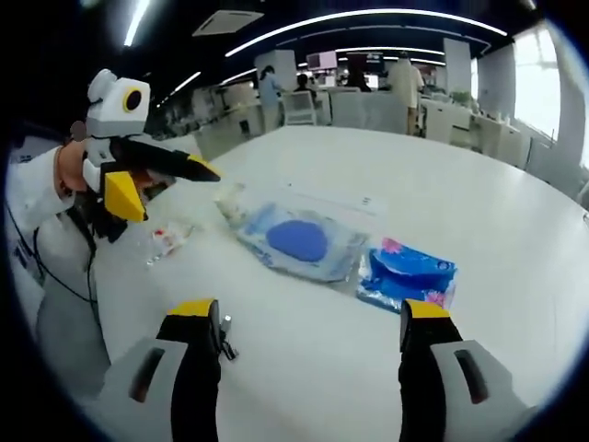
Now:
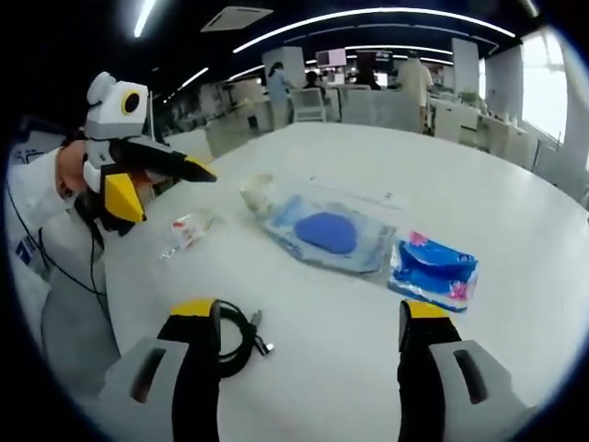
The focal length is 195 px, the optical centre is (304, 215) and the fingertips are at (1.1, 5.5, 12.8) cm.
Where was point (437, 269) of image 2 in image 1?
[410, 278]
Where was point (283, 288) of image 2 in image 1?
[253, 296]
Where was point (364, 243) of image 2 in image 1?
[334, 251]
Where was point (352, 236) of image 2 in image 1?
[323, 244]
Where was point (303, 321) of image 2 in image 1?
[269, 329]
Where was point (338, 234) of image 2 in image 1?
[308, 242]
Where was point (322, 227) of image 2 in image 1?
[293, 235]
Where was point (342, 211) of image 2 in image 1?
[315, 218]
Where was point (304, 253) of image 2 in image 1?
[274, 261]
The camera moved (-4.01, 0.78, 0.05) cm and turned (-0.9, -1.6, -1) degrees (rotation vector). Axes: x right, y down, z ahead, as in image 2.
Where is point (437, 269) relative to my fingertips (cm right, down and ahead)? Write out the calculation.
Match in image 1: (410, 278)
Lens distortion: too large to triangulate
Depth: about 21.5 cm
Right of the camera: about 18.2 cm
Down from the camera: about 7.5 cm
From the fingertips = (right, down, depth) - fingertips = (18.2, 7.5, 21.5) - (1.1, 5.5, 12.8) = (17.1, 2.0, 8.7) cm
Would closing now pinch that exact spot? no
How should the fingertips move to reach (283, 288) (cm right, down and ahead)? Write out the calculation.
Match in image 1: (253, 296)
Lens distortion: too large to triangulate
Depth: about 26.0 cm
Right of the camera: about -3.0 cm
Down from the camera: about 10.4 cm
From the fingertips = (right, down, depth) - fingertips = (-3.0, 10.4, 26.0) - (1.1, 5.5, 12.8) = (-4.1, 4.9, 13.2) cm
Would closing now pinch that exact spot? no
